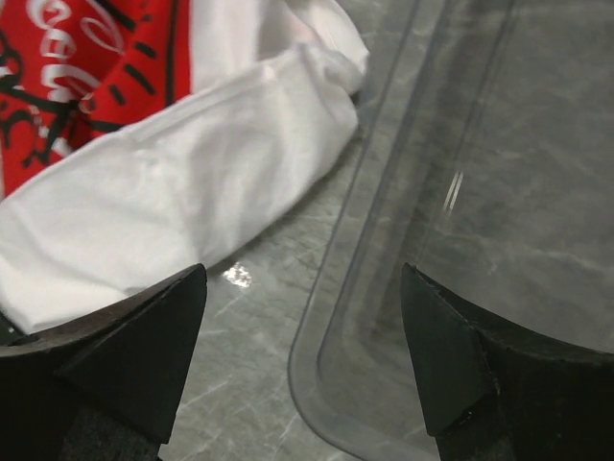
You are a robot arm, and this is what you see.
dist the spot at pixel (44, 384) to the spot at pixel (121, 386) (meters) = 0.026
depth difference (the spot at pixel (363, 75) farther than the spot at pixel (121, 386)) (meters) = 0.198
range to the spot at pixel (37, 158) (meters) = 0.255
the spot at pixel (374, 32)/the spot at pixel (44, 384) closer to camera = spot at pixel (44, 384)
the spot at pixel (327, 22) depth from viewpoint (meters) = 0.292
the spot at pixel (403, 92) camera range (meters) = 0.291
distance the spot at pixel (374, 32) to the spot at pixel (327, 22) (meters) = 0.038
